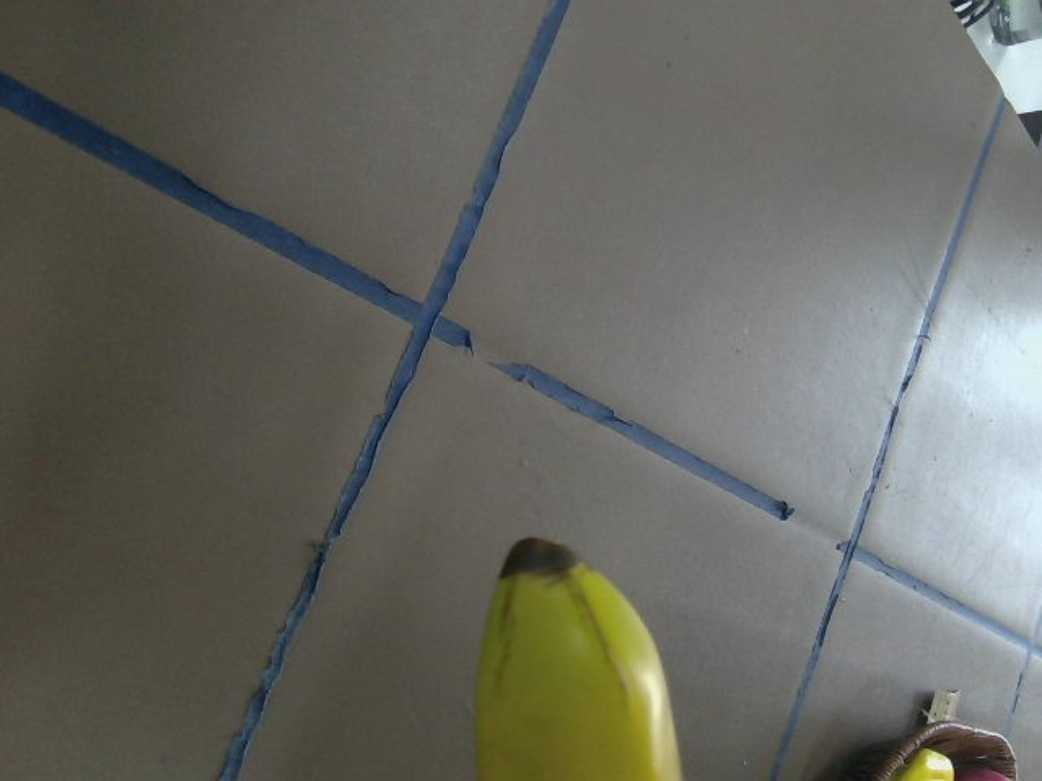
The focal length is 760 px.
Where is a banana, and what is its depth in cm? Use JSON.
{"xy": [573, 695], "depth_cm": 14.1}
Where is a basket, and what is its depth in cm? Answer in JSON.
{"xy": [964, 744], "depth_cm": 64.7}
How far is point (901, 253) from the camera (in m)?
0.558
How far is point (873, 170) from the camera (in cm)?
52.5
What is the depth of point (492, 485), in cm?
37.1
